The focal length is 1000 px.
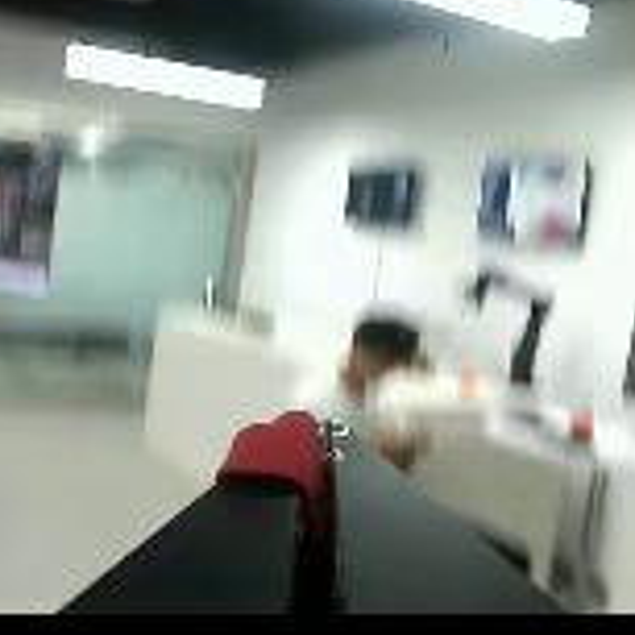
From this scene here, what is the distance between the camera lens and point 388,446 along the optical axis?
250.6 centimetres

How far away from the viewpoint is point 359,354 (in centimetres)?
255.1

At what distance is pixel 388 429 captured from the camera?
2510 mm

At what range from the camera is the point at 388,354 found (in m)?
2.530
